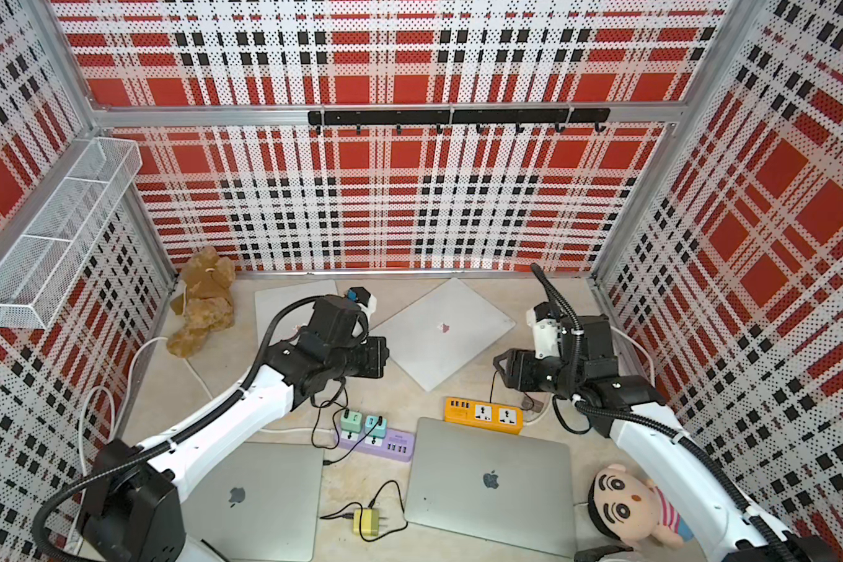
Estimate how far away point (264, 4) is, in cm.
77.4
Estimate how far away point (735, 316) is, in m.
0.82
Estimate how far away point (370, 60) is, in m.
0.85
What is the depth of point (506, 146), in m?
1.00
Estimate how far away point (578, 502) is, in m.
0.85
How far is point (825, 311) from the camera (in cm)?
66.2
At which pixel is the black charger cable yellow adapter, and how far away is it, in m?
(366, 522), 0.811 m
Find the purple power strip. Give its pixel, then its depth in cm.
(397, 444), 89.3 cm
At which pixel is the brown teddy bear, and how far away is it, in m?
(206, 303), 0.971 m
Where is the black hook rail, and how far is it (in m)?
(440, 118), 0.906 m
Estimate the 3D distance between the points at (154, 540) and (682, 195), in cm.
111.7
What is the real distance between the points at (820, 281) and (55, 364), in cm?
125.5
